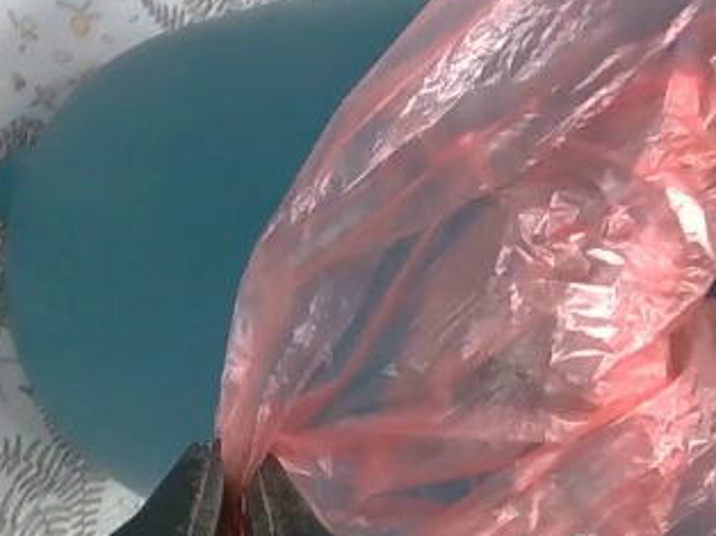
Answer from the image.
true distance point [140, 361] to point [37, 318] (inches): 3.0
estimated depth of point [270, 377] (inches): 5.4
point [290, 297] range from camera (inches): 5.5
